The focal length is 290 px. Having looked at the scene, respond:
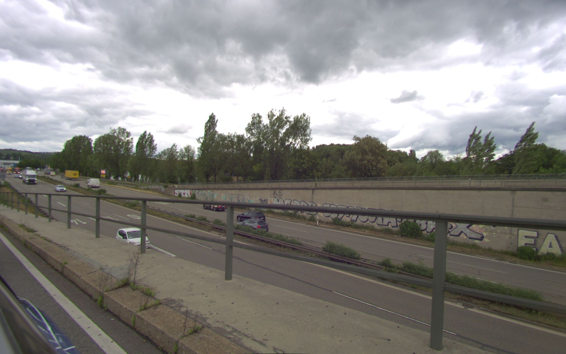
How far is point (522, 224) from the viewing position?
25.9 meters

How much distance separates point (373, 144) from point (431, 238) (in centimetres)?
1891

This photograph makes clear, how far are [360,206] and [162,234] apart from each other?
22.8 meters

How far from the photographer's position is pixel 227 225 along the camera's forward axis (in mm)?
36486

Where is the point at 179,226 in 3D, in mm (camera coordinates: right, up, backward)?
(-11671, -5748, -34597)

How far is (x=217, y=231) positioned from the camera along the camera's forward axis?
103 ft

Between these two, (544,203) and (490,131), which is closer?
(544,203)

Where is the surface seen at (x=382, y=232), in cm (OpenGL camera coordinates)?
(1197, -633, -3401)

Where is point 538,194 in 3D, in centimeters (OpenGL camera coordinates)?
(2233, -157, -2530)

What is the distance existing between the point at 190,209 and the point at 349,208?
88.9 feet

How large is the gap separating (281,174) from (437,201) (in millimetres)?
40891

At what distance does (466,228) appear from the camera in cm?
2871

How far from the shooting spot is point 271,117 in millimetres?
66770

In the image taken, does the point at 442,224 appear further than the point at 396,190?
No

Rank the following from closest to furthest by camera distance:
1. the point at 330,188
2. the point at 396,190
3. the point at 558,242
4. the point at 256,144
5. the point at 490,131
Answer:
the point at 558,242 < the point at 396,190 < the point at 330,188 < the point at 490,131 < the point at 256,144

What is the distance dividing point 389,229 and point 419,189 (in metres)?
5.40

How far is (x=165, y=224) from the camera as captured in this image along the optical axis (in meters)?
35.6

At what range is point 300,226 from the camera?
37.5 m

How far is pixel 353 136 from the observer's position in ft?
158

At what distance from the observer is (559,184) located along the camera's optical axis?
95.3ft

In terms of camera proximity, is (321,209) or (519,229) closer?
(519,229)

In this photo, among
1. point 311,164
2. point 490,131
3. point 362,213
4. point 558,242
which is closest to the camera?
point 558,242

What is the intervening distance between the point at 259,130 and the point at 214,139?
11.5m
